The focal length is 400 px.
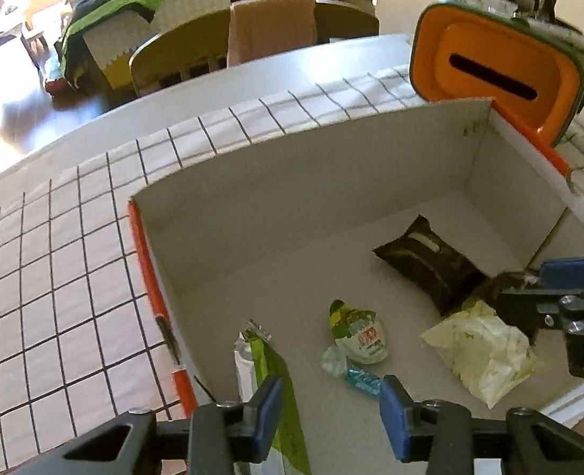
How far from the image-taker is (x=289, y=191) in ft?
0.890

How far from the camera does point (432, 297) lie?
0.888 feet

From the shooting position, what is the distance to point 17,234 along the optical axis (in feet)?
1.168

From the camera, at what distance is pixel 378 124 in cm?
26.0

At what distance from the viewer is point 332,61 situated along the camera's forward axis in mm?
528

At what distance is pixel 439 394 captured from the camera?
0.774ft

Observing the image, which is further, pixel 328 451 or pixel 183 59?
pixel 183 59

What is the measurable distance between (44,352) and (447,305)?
31.7 cm

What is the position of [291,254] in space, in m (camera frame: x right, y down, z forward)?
(0.000, 0.013, 0.312)

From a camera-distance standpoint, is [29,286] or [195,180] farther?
[29,286]

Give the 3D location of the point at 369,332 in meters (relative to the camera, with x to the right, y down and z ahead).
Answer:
(0.051, 0.062, 0.253)

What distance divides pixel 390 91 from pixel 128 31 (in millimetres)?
1471

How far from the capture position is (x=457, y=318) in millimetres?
233

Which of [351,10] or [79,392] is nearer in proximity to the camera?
[79,392]

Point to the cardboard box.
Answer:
(314, 184)

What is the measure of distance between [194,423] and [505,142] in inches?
11.42

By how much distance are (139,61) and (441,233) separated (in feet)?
1.798

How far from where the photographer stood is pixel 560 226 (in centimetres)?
24.3
